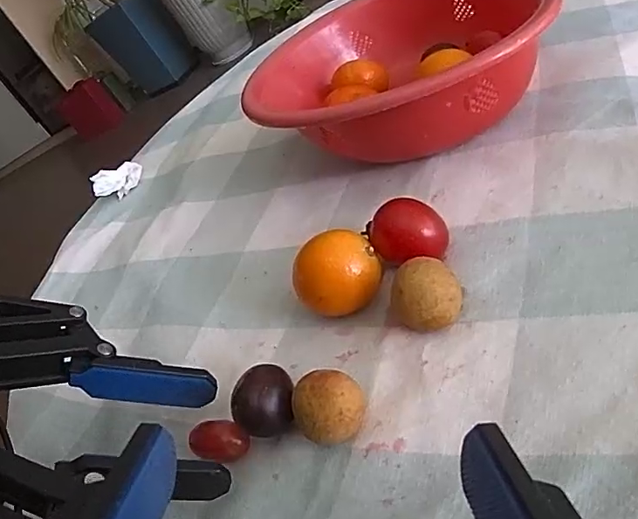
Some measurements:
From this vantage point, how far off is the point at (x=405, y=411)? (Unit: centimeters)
18.4 cm

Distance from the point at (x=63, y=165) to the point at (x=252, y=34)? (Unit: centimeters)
133.9 cm

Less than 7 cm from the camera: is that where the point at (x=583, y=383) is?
No

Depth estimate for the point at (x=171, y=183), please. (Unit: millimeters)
425 mm

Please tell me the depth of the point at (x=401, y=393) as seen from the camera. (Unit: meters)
0.191 m

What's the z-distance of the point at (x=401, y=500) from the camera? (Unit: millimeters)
160 mm

